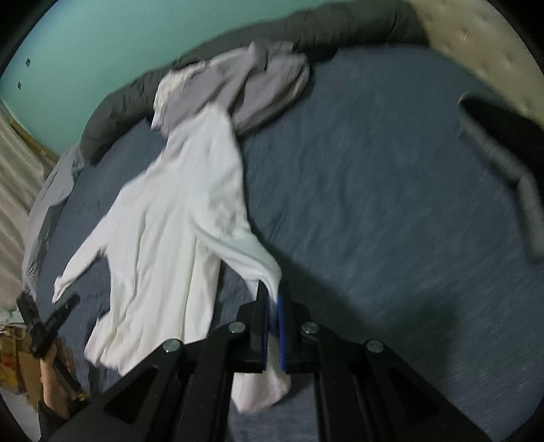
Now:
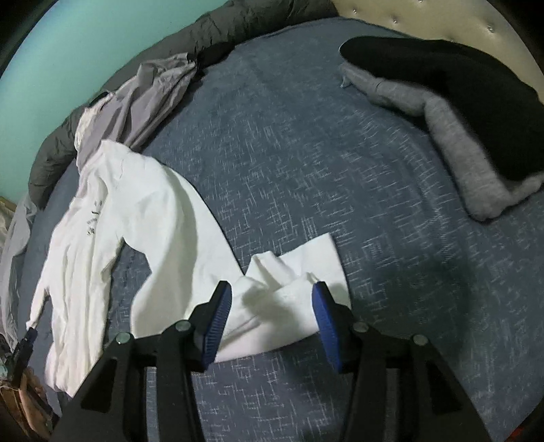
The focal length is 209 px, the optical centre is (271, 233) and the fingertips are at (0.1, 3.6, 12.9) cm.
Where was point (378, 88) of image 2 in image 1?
[491, 153]
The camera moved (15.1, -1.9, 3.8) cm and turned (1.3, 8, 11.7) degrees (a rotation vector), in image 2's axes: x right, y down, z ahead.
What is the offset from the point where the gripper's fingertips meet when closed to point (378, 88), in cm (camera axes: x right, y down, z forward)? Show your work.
Same point in image 1: (491, 153)
Lens distortion: too large to triangulate
Depth by eye ≈ 16.6 cm
Right of the camera ≈ 11.8 cm
Down from the camera ≈ -15.9 cm
From the fingertips = (right, down, depth) - fingertips = (11.8, -15.9, 16.6) - (0.1, 3.6, 12.9) = (11.7, -19.5, 3.7) cm
Is that point where the fingertips would close? no
